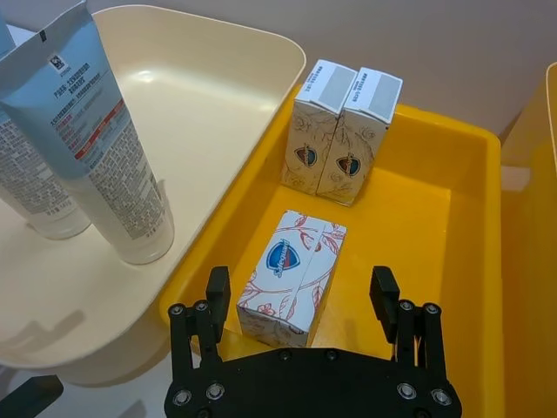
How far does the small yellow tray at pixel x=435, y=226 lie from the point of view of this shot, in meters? It's about 0.309 m away.
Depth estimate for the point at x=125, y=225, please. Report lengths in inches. That's 9.0 in.
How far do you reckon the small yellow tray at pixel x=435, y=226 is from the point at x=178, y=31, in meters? Close to 0.348 m.
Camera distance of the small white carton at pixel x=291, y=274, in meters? The camera is 0.162 m from the small white carton at pixel x=291, y=274.
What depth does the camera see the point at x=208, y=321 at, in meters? 0.141 m from the camera.
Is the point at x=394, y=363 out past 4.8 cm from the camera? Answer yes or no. yes
